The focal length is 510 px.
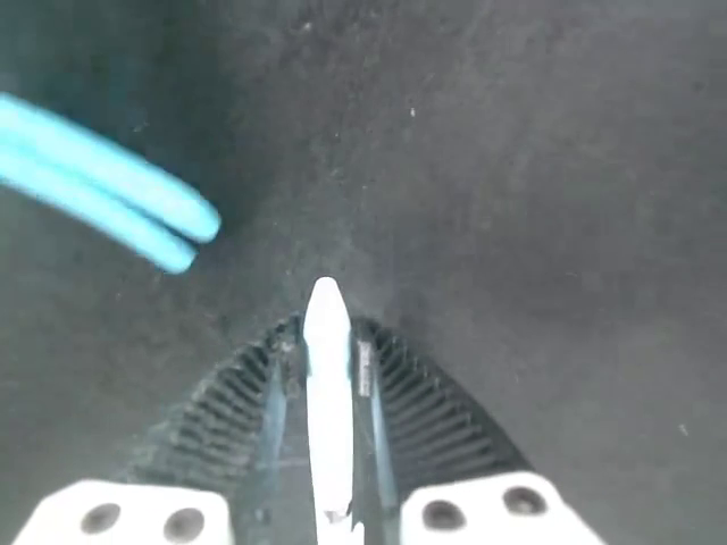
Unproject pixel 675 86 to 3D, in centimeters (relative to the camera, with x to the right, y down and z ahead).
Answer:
(7.5, -4.2, 12.1)

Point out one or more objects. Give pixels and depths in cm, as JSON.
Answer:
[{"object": "slim white pen-like stick", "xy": [325, 303], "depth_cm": 12.1}]

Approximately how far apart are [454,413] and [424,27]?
0.280 feet

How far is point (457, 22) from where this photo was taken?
0.387 ft

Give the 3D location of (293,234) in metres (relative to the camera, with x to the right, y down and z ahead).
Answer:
(-0.018, -0.009, 0.143)

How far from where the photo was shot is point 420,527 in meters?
0.07

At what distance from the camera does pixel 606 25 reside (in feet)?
0.38

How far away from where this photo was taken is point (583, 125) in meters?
0.13

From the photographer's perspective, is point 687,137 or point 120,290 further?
point 120,290

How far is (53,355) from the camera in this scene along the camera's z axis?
165mm

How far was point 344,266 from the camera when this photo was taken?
0.15 m

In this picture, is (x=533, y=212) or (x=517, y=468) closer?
(x=517, y=468)

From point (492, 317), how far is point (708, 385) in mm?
71

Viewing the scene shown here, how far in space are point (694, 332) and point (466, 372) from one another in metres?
0.07

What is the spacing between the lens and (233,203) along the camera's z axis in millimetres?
140

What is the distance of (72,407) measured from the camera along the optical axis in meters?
0.17

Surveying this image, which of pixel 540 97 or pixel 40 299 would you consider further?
pixel 40 299

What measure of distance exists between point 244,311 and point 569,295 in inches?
3.73
